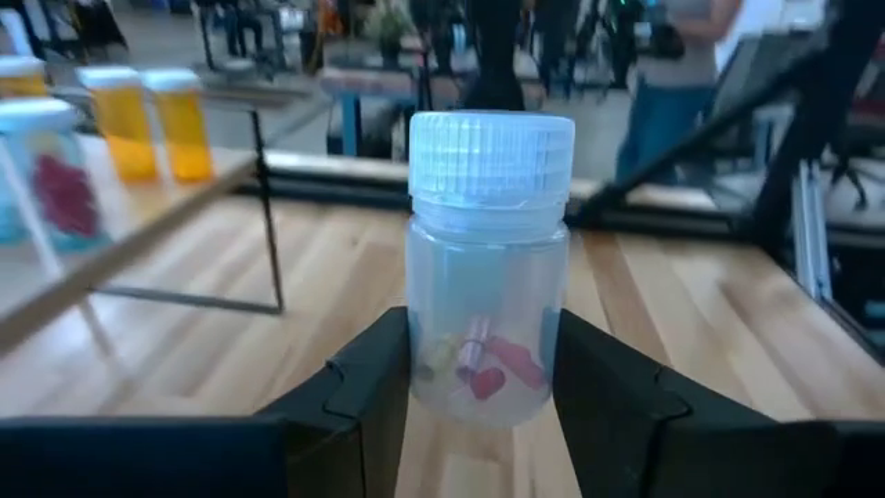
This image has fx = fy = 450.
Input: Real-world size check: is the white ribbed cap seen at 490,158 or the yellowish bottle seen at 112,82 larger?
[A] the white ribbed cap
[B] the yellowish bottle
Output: B
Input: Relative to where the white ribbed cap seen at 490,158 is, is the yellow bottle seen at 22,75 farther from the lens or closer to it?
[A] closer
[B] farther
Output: B
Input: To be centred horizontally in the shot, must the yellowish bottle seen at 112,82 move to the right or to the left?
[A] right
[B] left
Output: A
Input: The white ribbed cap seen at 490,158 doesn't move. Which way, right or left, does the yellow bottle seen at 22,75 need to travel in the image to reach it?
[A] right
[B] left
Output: A
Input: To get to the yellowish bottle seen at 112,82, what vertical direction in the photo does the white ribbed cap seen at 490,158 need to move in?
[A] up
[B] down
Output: A
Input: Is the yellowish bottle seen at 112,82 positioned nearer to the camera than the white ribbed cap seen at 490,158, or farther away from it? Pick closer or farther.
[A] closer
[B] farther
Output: B
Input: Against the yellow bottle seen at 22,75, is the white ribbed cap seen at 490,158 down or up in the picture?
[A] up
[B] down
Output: B
